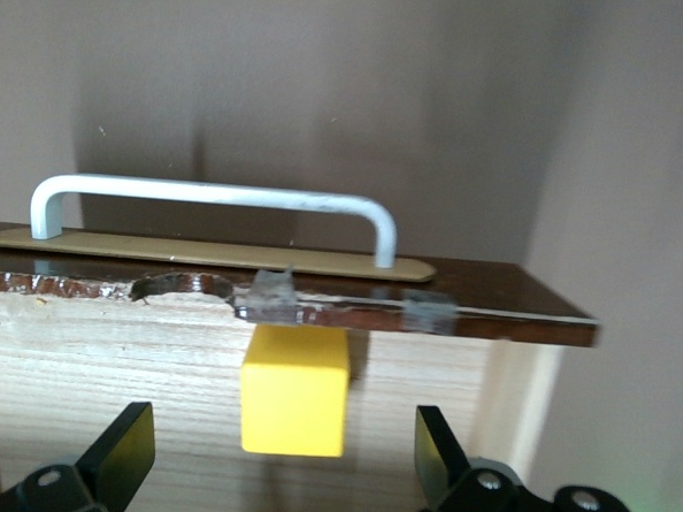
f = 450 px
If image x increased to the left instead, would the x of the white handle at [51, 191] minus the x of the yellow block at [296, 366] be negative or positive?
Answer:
positive
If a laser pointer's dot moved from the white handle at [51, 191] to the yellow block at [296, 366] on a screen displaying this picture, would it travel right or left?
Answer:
right
